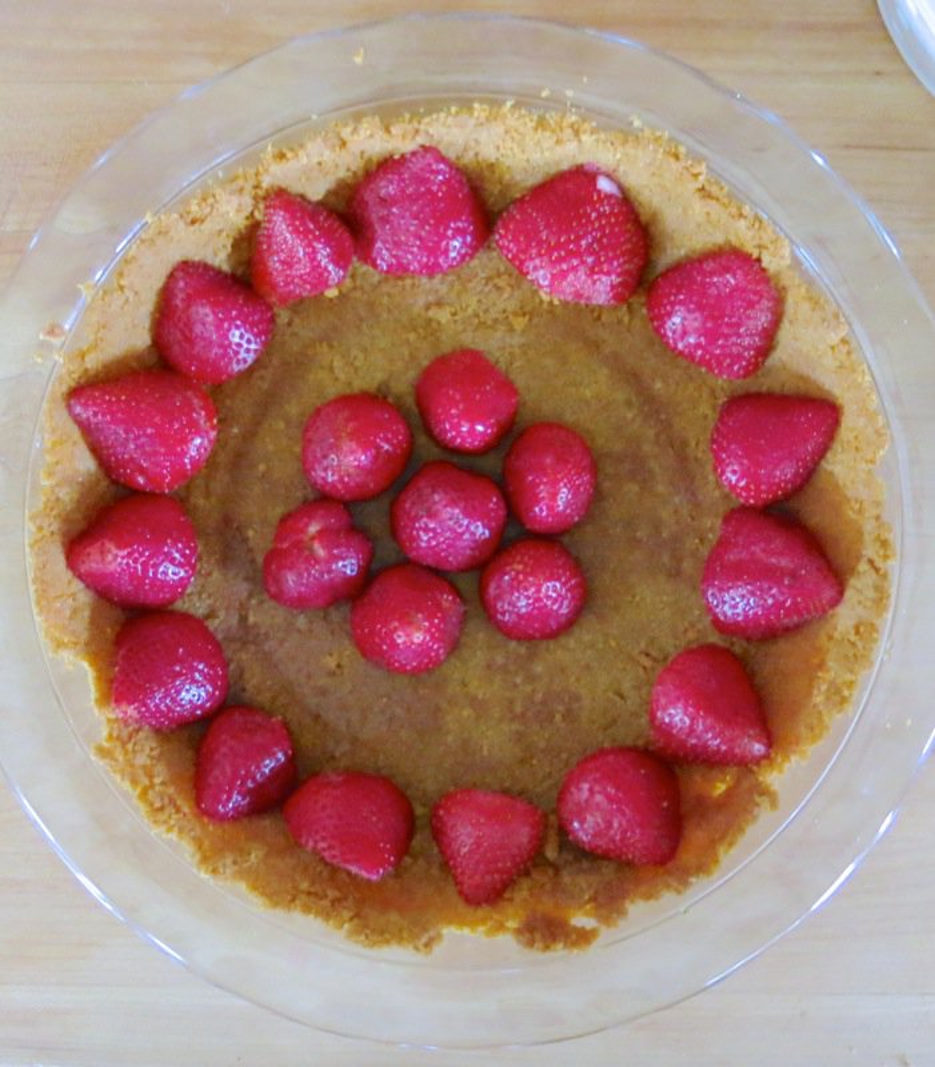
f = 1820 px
the red strawberry at (576, 238)_width	3.5 cm
the strawberry pie at (464, 526) measured width	20.7 cm
the strawberry pie at (464, 526) depth	43.8 cm
lens-to-red strawberry at (576, 238) distance	43.1 cm
